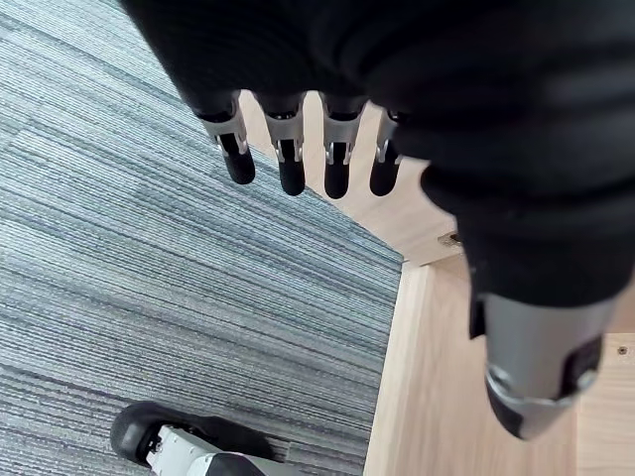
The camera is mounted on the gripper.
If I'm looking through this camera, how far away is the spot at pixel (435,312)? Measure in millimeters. 476 mm
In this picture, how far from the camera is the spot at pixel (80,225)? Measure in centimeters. 38.8 cm
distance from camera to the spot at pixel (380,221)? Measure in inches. 17.9 in
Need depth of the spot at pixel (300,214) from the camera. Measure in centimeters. 51.1 cm
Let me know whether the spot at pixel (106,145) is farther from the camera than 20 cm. yes
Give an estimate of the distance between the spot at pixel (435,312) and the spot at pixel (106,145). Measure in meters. 0.544 m
